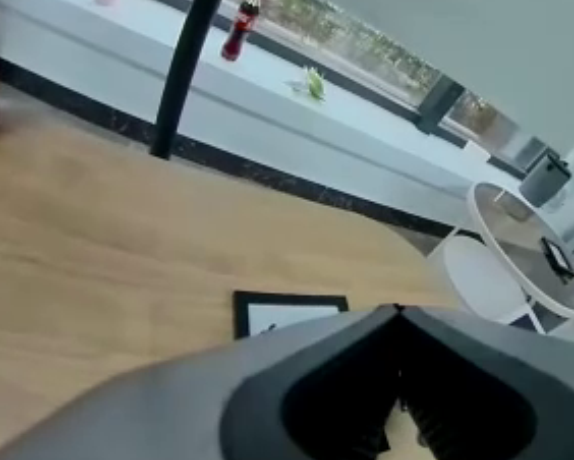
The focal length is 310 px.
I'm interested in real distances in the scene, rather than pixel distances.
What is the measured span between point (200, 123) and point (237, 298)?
2.651ft

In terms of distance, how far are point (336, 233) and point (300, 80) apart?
0.746 metres

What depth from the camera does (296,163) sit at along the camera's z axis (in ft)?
3.748

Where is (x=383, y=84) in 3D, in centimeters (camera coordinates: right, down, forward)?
(42.2, -67.7, 127.2)

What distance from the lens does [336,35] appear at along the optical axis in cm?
114.0

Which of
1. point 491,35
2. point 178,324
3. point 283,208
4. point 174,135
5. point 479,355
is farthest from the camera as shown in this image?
point 491,35

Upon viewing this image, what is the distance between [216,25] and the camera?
1.029 m

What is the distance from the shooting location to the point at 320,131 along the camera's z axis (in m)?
1.023

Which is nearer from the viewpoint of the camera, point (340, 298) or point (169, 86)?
point (340, 298)

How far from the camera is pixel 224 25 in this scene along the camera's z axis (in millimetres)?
1028

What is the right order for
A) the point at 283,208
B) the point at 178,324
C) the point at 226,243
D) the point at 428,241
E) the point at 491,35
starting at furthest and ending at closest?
the point at 428,241, the point at 491,35, the point at 283,208, the point at 226,243, the point at 178,324

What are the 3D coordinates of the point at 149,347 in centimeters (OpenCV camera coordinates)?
(-14.0, 11.8, 32.1)

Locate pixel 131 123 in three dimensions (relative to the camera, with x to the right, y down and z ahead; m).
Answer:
(-0.556, -0.338, 1.049)

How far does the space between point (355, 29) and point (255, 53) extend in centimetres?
45.6

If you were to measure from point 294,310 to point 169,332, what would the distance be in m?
0.145

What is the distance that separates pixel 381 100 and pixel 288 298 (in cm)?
111.3

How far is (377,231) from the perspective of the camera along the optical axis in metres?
0.565

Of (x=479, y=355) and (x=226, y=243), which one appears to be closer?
(x=479, y=355)

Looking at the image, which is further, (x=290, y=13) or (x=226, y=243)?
(x=290, y=13)

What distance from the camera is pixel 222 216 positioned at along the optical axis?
0.461 metres

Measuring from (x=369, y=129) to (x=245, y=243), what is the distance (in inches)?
31.33

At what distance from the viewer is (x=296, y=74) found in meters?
1.074

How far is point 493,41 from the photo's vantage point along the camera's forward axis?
857 mm
